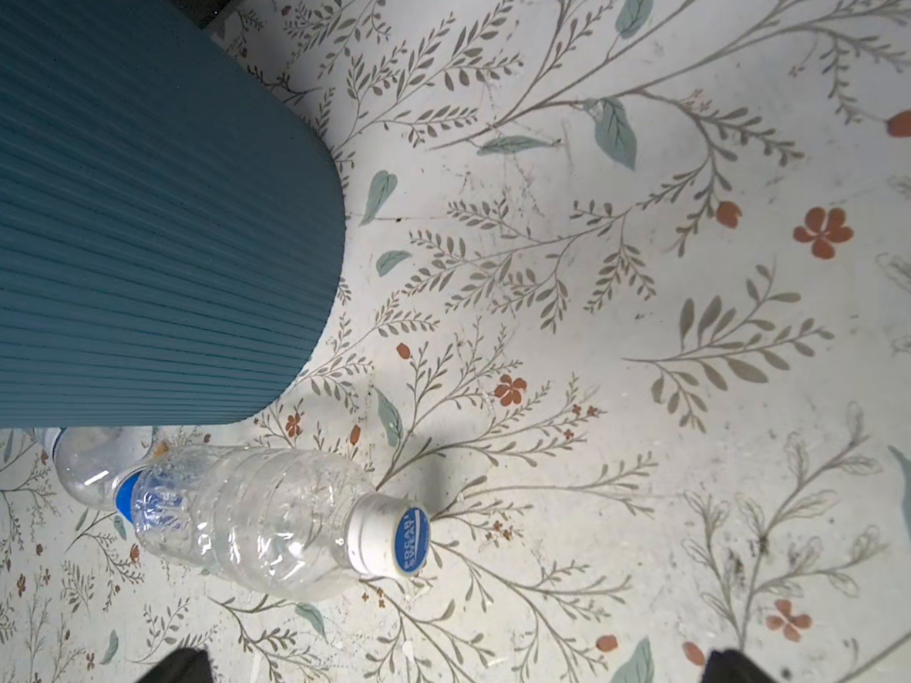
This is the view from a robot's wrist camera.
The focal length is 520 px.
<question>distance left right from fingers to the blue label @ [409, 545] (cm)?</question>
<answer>1.7cm to the left</answer>
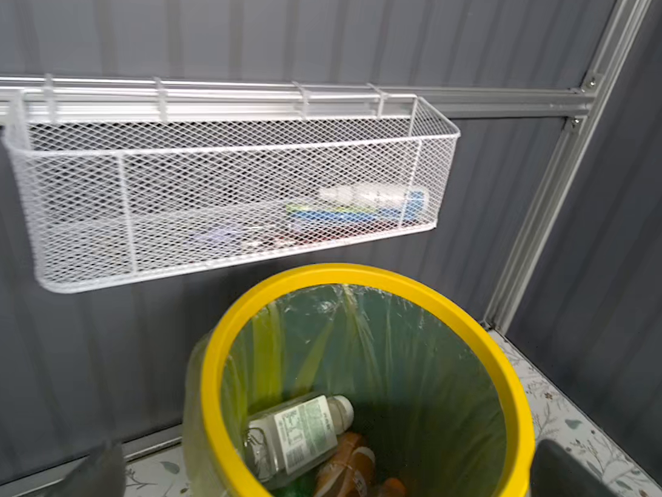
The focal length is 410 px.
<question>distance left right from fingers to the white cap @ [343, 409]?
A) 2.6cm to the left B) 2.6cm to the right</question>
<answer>B) 2.6cm to the right</answer>
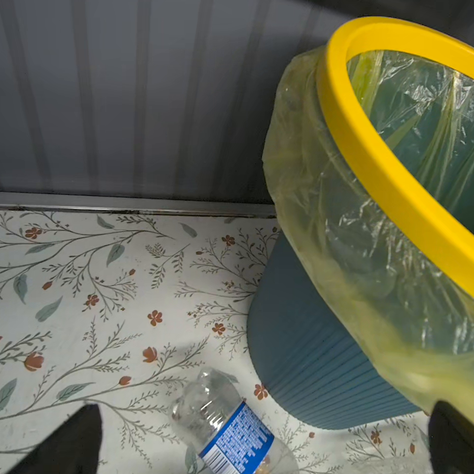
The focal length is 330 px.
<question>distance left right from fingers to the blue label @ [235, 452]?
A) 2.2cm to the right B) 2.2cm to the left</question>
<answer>B) 2.2cm to the left</answer>
